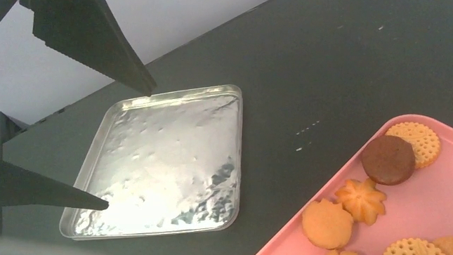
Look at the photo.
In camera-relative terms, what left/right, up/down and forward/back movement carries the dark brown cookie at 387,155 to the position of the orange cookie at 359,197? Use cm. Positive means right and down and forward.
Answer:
[-2.7, 3.5, -0.8]
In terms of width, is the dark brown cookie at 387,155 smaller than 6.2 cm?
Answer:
Yep.
